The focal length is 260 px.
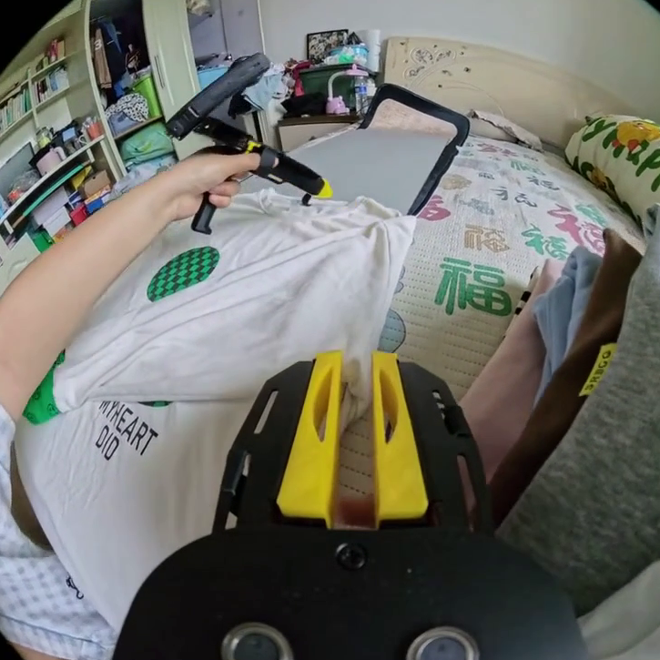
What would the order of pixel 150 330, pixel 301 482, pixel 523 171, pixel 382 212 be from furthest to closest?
1. pixel 523 171
2. pixel 382 212
3. pixel 150 330
4. pixel 301 482

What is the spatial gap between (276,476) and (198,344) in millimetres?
247

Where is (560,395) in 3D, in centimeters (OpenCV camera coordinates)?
(11.6, 3.0, 9.3)

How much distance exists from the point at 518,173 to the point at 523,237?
539mm

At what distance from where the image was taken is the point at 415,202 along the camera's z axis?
457mm

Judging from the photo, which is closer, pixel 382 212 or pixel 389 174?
pixel 382 212

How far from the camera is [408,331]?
27.0 centimetres

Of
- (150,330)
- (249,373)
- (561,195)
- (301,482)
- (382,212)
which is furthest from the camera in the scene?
(561,195)

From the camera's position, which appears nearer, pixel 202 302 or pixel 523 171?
pixel 202 302

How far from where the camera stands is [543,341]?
176 millimetres

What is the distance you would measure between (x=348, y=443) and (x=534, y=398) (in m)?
0.158

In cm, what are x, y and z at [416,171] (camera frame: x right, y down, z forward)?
(21.3, -41.7, 57.8)

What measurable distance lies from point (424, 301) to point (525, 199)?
1.677 feet

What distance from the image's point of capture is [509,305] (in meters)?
0.275

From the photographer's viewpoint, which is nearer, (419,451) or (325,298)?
(419,451)

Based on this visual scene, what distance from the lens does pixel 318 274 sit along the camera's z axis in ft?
1.010

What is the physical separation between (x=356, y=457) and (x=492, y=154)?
122.9 centimetres

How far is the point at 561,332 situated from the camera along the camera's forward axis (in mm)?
137

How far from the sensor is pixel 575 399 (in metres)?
0.083

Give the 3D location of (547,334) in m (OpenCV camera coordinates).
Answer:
(0.166, -0.001, 0.153)

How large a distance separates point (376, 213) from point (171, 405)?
0.398 meters

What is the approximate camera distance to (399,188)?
0.496 metres

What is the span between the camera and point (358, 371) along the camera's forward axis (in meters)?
0.216
